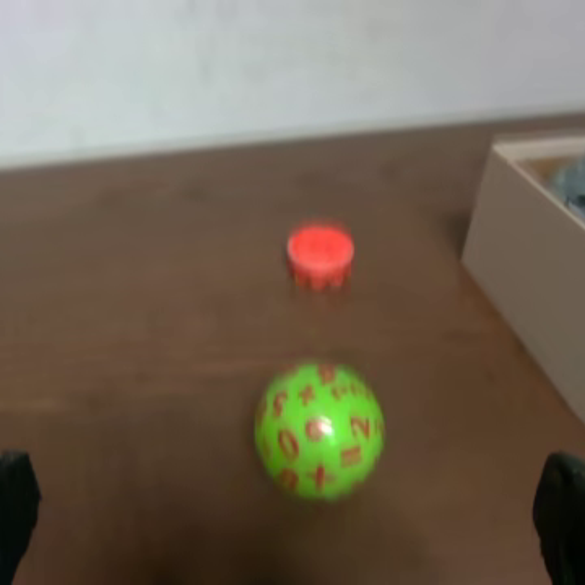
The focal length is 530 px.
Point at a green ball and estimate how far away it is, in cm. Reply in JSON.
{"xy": [317, 415], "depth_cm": 24.0}
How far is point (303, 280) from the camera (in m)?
0.406
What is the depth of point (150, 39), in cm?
51.2
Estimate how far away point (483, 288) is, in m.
0.402
